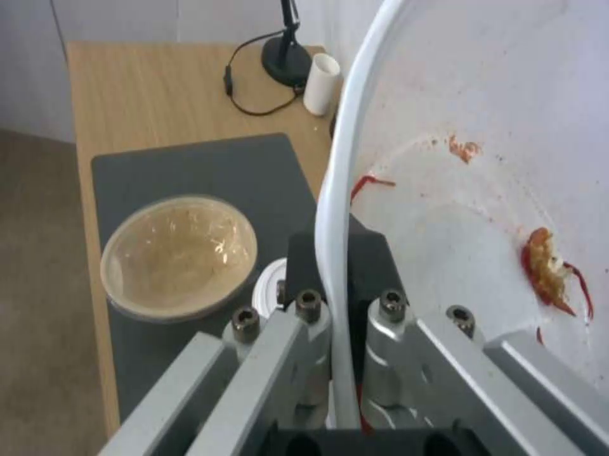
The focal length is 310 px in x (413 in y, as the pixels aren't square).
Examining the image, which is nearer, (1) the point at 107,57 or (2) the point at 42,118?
(1) the point at 107,57

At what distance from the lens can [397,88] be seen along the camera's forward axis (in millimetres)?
169

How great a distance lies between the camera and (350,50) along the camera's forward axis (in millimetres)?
906

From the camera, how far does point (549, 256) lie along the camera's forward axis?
0.605ft

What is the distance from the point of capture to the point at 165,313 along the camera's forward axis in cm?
40.2

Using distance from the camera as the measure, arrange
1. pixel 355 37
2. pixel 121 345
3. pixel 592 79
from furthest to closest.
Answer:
pixel 355 37 → pixel 121 345 → pixel 592 79

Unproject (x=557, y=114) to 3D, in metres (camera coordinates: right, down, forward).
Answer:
(0.142, -0.047, 0.171)

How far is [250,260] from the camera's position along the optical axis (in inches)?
18.76

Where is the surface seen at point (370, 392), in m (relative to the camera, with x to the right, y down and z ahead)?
(0.021, 0.040, 0.097)

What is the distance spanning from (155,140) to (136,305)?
0.992 ft

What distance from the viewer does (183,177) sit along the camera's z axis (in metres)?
0.585

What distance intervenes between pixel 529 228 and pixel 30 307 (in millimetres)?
1450

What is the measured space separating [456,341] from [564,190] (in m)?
0.162

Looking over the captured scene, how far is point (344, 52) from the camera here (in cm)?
93.4

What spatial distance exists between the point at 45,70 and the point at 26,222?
450mm

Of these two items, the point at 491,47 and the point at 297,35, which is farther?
the point at 297,35

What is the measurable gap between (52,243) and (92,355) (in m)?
0.398

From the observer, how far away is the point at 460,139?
0.601ft

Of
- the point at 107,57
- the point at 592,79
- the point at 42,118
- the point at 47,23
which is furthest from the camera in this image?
the point at 42,118

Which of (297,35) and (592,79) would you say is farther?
(297,35)

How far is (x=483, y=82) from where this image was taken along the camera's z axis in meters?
0.170

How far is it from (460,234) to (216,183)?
0.497 meters

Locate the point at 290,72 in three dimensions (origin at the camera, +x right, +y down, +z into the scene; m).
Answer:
(-0.039, -0.304, 0.815)
